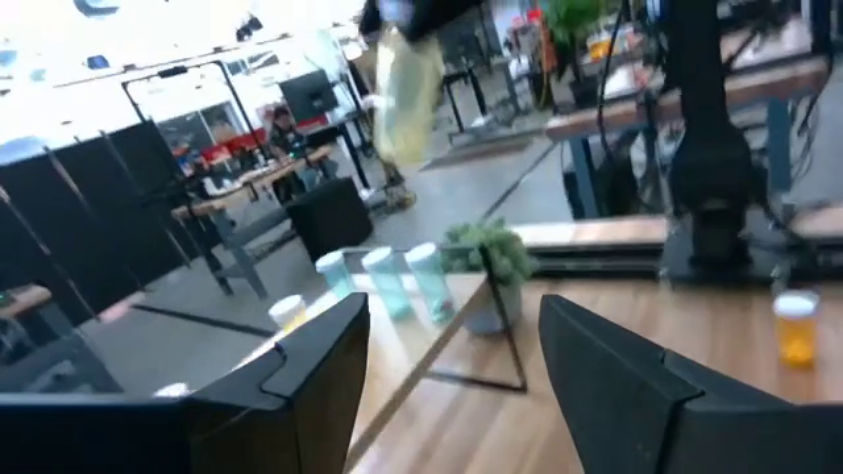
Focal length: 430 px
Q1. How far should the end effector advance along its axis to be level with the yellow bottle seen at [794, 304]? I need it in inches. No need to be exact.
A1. ~9 inches.

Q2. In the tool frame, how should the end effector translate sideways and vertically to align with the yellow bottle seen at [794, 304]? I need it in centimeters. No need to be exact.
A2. Right by 30 centimeters, down by 12 centimeters.

